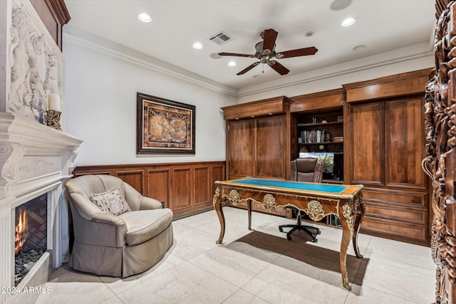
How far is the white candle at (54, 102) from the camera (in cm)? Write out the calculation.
Edge pixels: (54, 93), (54, 110)
Real size ≈ 16.6 cm
Size in pixels = 110 - 93 = 17 px
Focal length ≈ 210 px
Depth = focal length × real size / size in pixels = 210 × 16.6 / 17 = 205.1 cm
